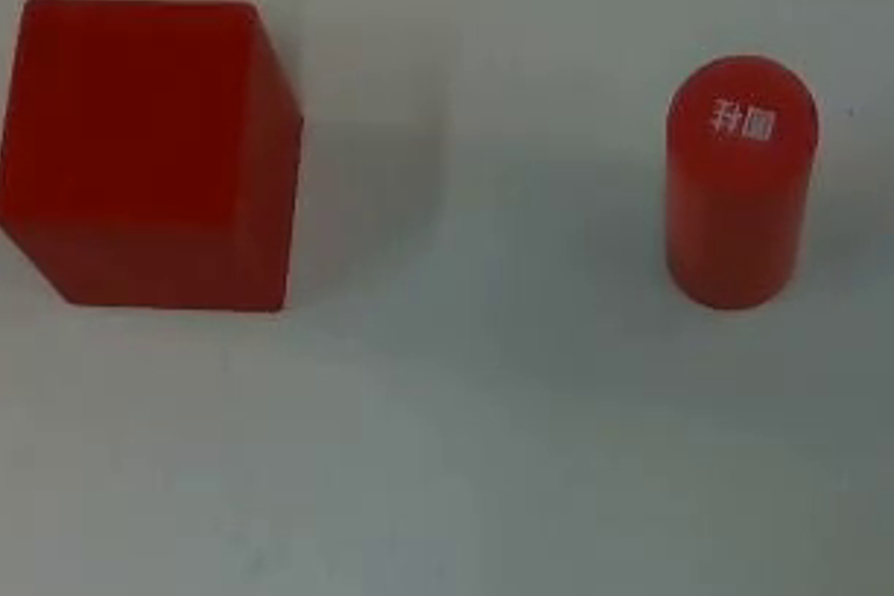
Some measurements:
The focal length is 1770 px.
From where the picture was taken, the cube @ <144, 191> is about 35.5 centimeters away.
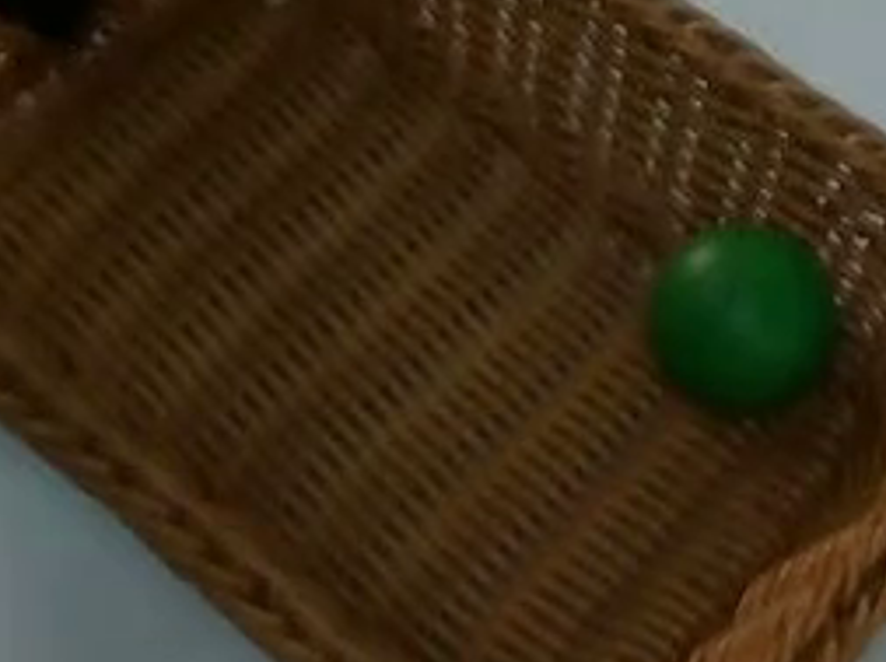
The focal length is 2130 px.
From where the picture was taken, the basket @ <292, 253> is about 55.0 centimeters away.
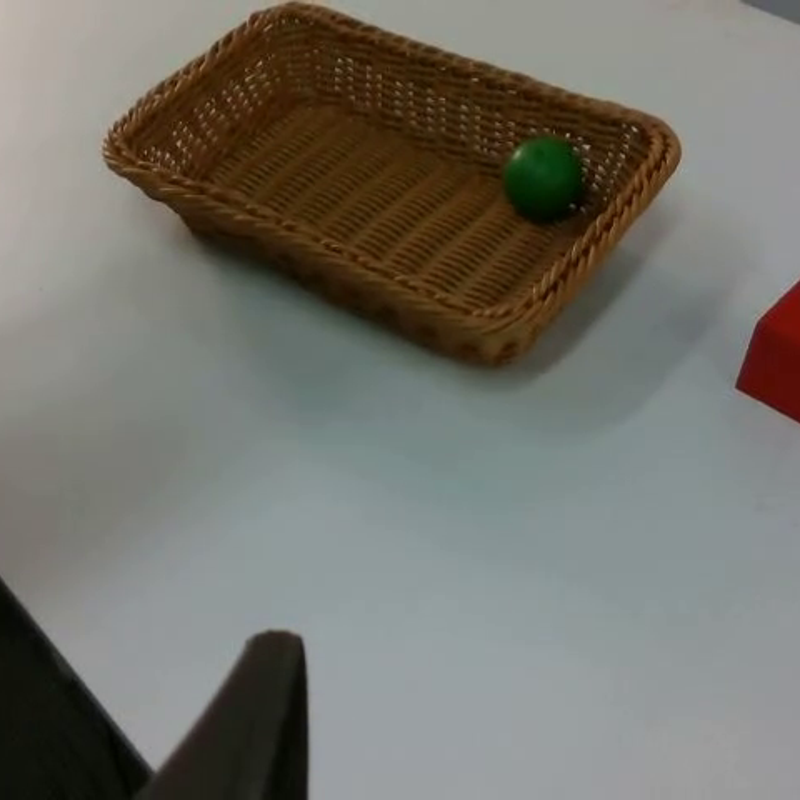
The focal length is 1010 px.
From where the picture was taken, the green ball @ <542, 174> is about 56.9 centimeters away.
